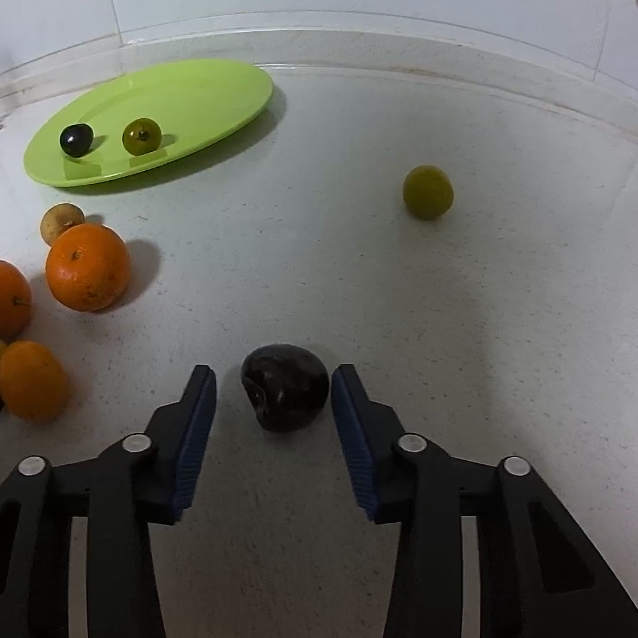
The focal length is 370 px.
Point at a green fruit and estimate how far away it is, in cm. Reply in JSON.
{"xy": [426, 192], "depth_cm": 17.2}
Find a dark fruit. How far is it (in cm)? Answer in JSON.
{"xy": [285, 394], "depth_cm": 10.8}
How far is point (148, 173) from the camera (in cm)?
23.0
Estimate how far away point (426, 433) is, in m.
0.116
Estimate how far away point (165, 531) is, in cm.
10.0
